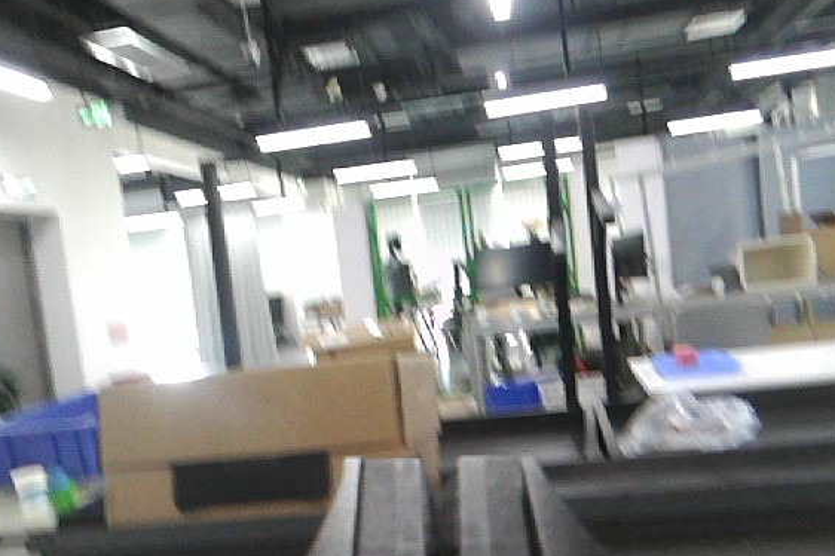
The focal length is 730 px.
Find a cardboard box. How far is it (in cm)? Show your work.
Pixel: (370, 409)
Endpoints: (102, 463), (439, 422)
Size in the image = sqrt((439 - 102)**2 + (463 - 422)**2) = 339 px
Actual size ~ 51.1 cm
Depth = focal length * actual size / size in the image = 730 * 51.1 / 339 = 110.0 cm
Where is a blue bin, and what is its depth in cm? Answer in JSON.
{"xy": [49, 433], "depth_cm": 171.6}
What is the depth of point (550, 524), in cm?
9.3
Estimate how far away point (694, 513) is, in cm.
95.3
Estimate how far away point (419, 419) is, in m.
1.107
